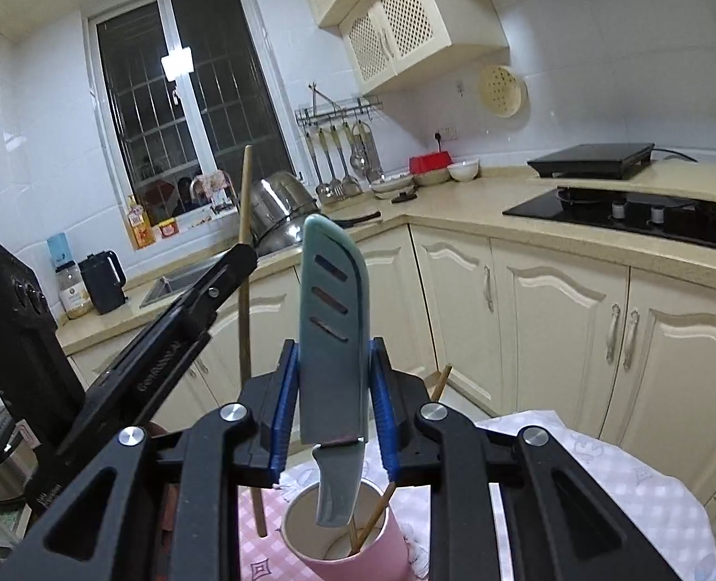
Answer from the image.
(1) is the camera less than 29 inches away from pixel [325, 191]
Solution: no
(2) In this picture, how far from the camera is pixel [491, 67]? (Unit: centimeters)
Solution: approximately 108.1 centimeters
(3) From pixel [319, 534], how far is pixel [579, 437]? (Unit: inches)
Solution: approximately 11.1 inches
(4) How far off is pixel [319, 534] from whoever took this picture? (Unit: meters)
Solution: approximately 0.230 meters
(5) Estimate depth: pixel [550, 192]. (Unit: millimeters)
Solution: approximately 879 millimeters
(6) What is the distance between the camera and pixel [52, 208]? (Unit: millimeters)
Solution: approximately 1057 millimeters
